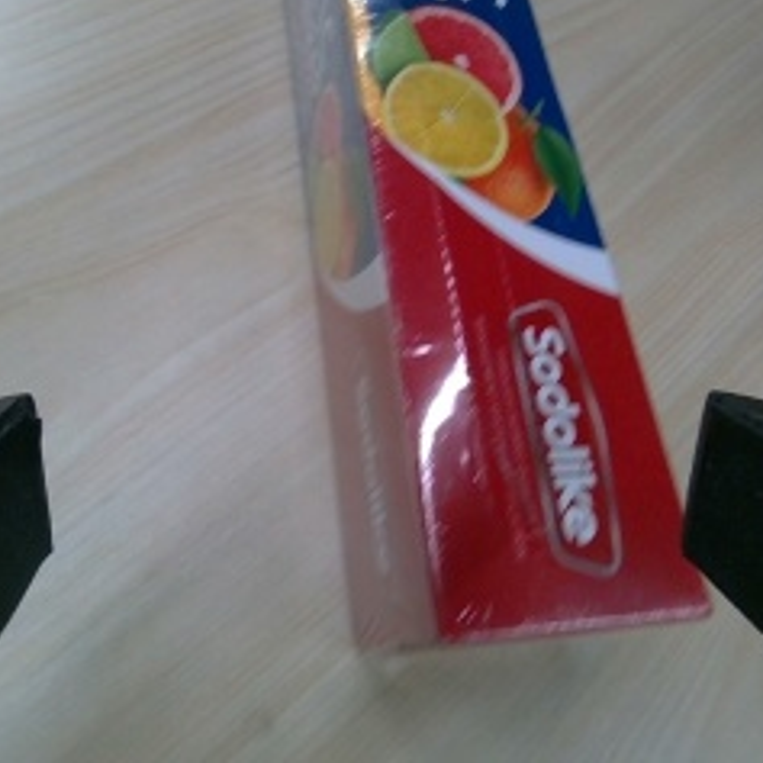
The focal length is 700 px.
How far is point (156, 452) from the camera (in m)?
0.169
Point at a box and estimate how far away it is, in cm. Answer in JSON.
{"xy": [510, 500], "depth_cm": 12.6}
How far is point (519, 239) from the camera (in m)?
0.145
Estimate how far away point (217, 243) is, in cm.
19.5
